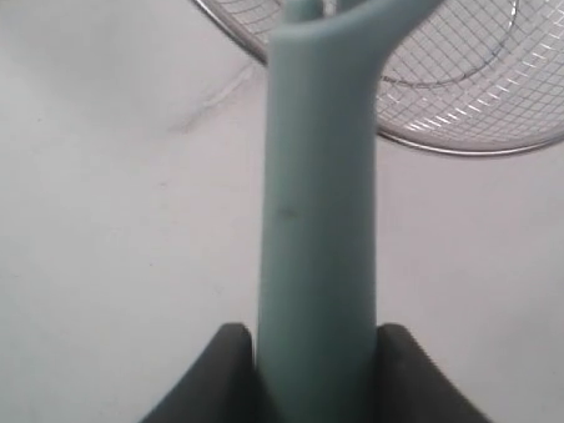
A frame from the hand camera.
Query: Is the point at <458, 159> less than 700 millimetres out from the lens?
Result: Yes
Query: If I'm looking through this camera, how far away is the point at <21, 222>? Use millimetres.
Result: 286 millimetres
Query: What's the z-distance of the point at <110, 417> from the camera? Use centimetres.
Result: 28.1 centimetres
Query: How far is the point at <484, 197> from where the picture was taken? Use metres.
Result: 0.306 metres
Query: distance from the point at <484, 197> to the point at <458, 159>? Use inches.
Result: 0.9 inches
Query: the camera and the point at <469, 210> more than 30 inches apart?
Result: No
